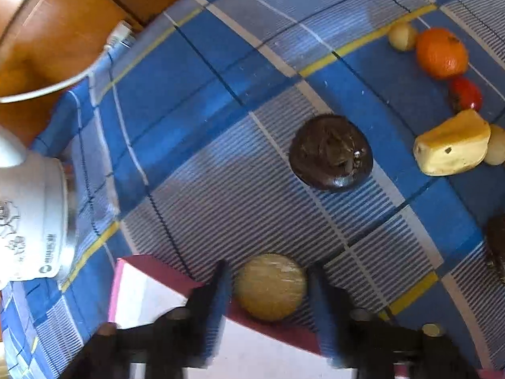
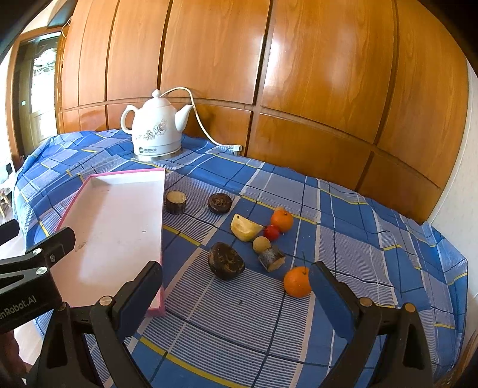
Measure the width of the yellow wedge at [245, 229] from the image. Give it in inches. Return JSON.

{"result_in": 1.8}

